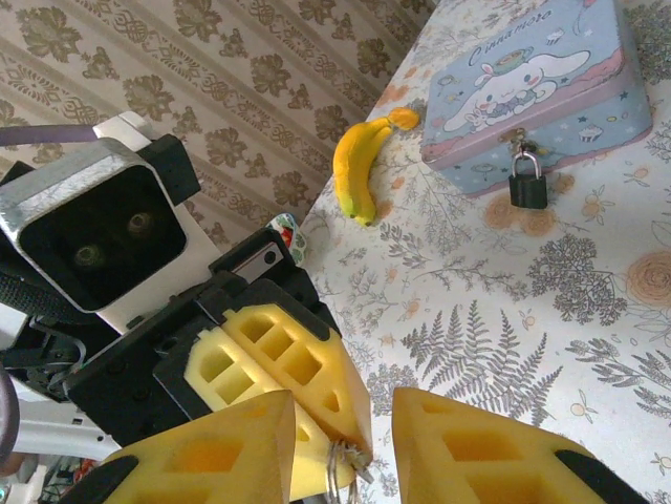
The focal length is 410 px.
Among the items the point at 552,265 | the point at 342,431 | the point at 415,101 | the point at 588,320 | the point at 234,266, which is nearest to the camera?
the point at 342,431

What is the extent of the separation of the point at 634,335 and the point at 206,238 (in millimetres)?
276

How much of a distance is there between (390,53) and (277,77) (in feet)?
0.74

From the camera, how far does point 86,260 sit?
121mm

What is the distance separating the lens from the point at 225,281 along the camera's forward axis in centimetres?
15.8

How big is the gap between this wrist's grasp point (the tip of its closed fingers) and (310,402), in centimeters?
2.9

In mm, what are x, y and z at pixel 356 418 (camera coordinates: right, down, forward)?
(5, 47, 115)

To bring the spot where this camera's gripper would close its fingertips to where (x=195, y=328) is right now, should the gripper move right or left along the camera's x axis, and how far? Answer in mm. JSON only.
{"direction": "left", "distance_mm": 52}

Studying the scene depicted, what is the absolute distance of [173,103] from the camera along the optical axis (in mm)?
632

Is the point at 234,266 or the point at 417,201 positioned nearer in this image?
the point at 234,266

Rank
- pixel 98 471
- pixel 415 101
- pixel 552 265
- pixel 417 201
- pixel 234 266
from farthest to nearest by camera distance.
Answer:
pixel 415 101, pixel 417 201, pixel 552 265, pixel 234 266, pixel 98 471

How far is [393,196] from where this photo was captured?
537 mm

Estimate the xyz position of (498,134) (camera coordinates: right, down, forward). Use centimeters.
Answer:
(13.5, -9.8, 34.3)

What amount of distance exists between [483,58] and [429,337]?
0.28 m

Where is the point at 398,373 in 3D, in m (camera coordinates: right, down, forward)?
(0.059, 0.120, 0.403)

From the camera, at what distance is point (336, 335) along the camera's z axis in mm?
136

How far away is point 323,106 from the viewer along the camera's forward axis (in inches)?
28.98

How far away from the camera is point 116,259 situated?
0.422ft

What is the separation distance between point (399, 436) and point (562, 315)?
0.28 m

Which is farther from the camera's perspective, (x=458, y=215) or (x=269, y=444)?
(x=458, y=215)

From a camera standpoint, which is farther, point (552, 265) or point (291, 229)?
point (291, 229)

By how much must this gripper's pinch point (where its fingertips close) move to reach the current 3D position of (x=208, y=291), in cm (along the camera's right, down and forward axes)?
(-5.1, -2.1, 6.2)

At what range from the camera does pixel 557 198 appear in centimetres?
35.5

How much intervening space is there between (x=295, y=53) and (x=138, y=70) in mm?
248

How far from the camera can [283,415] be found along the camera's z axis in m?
0.08

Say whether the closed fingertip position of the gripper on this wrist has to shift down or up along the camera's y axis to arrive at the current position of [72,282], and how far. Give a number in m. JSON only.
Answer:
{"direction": "up", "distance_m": 0.026}

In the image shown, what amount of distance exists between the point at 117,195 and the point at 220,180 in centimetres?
60.5
